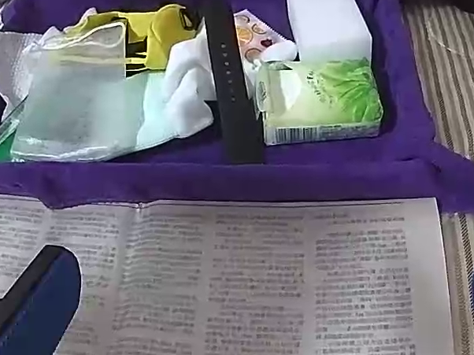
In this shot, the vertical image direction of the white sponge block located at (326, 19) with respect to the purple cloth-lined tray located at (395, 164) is up.
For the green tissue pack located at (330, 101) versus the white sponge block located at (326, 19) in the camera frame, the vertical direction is down.
